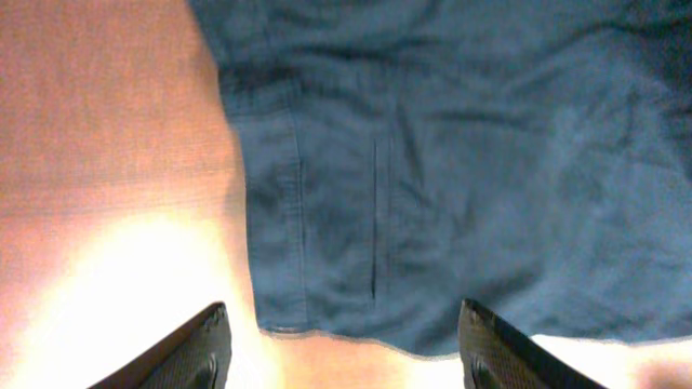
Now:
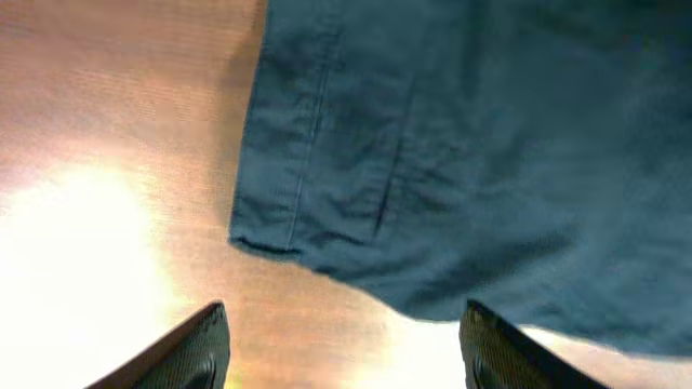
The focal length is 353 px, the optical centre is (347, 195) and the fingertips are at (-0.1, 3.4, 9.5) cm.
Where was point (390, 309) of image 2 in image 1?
[403, 354]
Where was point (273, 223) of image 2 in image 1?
[289, 309]
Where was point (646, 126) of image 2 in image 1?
[572, 177]
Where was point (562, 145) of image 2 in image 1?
[508, 201]
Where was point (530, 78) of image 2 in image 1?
[466, 155]
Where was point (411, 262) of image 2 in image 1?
[410, 314]
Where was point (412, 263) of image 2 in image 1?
[411, 315]
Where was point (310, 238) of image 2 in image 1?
[322, 313]
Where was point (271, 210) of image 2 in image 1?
[285, 300]
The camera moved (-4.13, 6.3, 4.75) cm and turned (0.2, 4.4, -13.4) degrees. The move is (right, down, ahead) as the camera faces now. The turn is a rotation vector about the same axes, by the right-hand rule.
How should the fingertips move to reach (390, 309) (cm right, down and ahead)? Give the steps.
In image 1: (403, 354)
Lens distortion: small
Without the rotation = (403, 354) rotated by (-0.2, -4.4, 13.4) degrees = (338, 360)
Shift in x = 338 - 390 = -52 px
Pixels from centre = 338 - 347 = -9 px
Depth = (focal length * move right - pixels from centre * move ahead) / shift = (353 * (-4.13) - (-9) * 4.75) / (-52) = (-1457.89 - (-42.75)) / (-52) = -1415.14 / (-52) = 27.2 cm
Right of the camera = (x - centre x) * depth / focal length = (390 - 347) * 27.2 / 353 = 3.3 cm
Down from the camera = (y - centre y) * depth / focal length = (309 - 195) * 27.2 / 353 = 8.8 cm
Offset = (right, down, depth) - fingertips = (3.3, 8.8, 27.2) - (-0.1, 3.4, 9.5) = (3.4, 5.4, 17.7) cm
Between the fingers? no
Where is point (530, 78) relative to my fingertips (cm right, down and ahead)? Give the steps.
In image 1: (466, 155)
Lens distortion: small
Without the rotation = (466, 155) rotated by (-0.2, -4.4, 13.4) degrees = (442, 182)
Shift in y = 182 - 78 = 104 px
Pixels from centre = 182 - 195 = -13 px
Depth = (focal length * move down - pixels from centre * move ahead) / shift = (353 * 6.3 - (-13) * 4.75) / 104 = (2223.9 - (-61.75)) / 104 = 2285.65 / 104 = 22.0 cm
Right of the camera ~ 11.6 cm
Down from the camera ~ -7.3 cm
Offset = (right, down, depth) - fingertips = (11.6, -7.3, 22.0) - (-0.1, 3.4, 9.5) = (11.7, -10.7, 12.5) cm
Between the fingers? no
